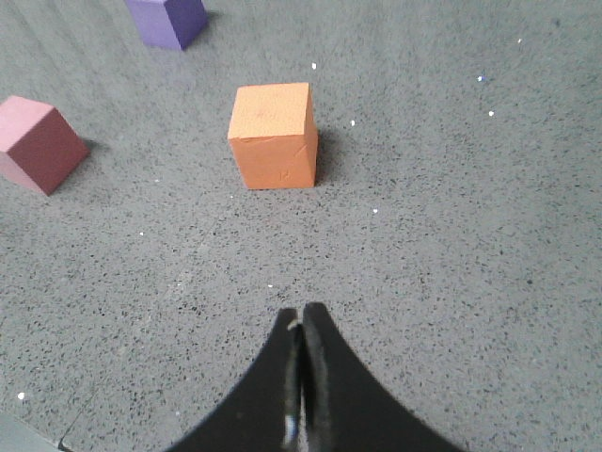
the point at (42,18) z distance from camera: 0.645 m
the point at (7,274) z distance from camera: 0.372 m
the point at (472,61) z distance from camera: 0.442 m
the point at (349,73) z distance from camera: 0.461 m
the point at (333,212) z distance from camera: 0.358 m
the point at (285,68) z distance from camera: 0.484 m
